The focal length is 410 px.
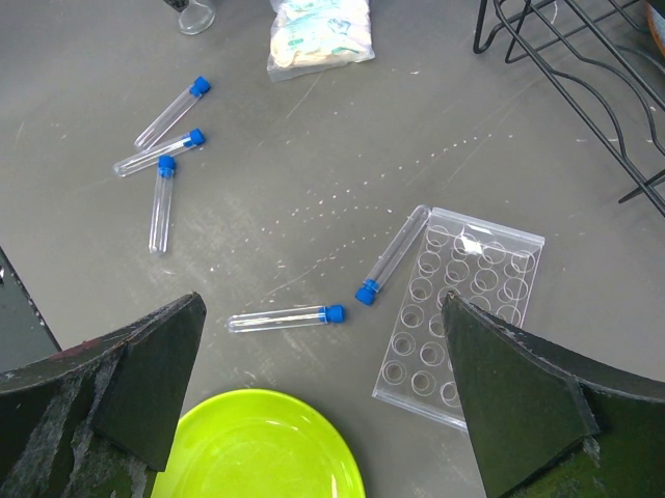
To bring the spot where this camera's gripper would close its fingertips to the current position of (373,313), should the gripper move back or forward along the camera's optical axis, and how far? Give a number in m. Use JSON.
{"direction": "forward", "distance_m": 0.150}

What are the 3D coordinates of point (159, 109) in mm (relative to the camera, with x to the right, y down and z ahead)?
(-161, -133, 377)

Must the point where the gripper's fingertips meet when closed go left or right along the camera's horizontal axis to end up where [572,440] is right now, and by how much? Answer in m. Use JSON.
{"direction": "right", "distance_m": 0.047}

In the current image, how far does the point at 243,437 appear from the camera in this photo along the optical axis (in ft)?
0.930

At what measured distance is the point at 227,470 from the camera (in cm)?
28.0

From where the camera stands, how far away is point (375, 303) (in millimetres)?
301

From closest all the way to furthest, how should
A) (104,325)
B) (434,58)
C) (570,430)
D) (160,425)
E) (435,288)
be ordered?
(570,430)
(160,425)
(435,288)
(104,325)
(434,58)

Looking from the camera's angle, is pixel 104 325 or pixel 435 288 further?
pixel 104 325

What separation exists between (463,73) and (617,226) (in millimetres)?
173

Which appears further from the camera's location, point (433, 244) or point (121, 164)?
point (121, 164)

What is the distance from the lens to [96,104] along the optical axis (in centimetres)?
38.8

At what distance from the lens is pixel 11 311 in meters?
0.337

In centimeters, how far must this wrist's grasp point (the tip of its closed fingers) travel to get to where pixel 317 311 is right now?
15.7

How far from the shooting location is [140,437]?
101mm

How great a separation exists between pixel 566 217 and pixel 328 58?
235 mm

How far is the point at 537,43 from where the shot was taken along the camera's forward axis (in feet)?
1.123

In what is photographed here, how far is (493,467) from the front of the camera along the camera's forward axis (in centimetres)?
10.6

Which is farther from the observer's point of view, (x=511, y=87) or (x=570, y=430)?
(x=511, y=87)

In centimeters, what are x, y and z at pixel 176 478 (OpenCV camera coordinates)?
(-10.8, 15.6, 27.7)

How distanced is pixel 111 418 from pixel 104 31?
0.458 meters

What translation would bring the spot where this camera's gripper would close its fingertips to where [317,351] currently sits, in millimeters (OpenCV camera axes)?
(-7, 52, 148)

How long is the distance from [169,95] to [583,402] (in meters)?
0.405

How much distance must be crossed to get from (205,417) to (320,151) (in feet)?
0.730

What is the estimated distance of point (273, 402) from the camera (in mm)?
278

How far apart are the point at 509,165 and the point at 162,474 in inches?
13.34

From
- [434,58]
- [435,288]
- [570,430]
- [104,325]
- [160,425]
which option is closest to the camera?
[570,430]

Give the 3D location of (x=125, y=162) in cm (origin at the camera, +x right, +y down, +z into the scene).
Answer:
(-18.7, -8.1, 36.4)
